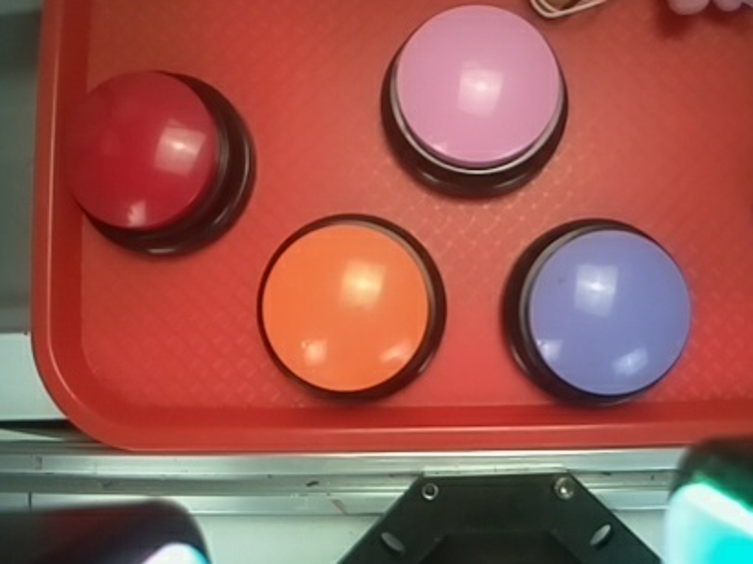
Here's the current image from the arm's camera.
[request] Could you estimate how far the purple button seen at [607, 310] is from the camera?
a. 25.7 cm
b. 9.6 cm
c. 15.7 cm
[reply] a
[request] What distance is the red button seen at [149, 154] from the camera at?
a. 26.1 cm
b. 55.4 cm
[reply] a
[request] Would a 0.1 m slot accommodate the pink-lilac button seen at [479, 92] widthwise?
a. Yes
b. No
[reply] a
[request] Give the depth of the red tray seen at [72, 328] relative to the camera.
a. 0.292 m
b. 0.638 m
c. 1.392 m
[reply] a
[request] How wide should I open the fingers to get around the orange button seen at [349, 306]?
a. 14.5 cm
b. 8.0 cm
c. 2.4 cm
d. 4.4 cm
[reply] b
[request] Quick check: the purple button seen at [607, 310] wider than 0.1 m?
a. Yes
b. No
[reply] b
